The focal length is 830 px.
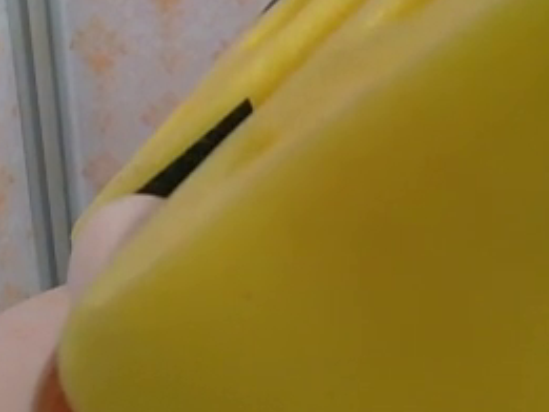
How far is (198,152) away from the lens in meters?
0.061

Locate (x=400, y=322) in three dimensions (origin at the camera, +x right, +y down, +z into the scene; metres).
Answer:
(0.006, 0.005, 0.038)

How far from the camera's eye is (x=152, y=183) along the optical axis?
6.3 cm

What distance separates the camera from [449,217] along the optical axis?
0.114 ft

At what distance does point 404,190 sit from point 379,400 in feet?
0.037

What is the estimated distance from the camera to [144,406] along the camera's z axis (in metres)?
0.047

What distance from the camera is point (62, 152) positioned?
0.782 meters

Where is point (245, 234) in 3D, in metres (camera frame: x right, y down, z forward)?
(-0.001, 0.001, 0.040)

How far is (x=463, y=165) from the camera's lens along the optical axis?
0.034 meters

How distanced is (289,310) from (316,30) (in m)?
0.030

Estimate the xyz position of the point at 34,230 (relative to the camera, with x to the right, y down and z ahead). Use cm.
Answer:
(-23.5, 2.4, 81.3)

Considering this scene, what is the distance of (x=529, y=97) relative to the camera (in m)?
0.032

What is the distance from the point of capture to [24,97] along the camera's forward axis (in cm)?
76.0

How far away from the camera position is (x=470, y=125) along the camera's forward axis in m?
0.033

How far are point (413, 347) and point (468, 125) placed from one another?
11 mm

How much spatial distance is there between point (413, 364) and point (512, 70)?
15 mm

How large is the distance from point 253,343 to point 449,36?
0.061 feet

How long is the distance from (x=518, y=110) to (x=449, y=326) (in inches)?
0.42
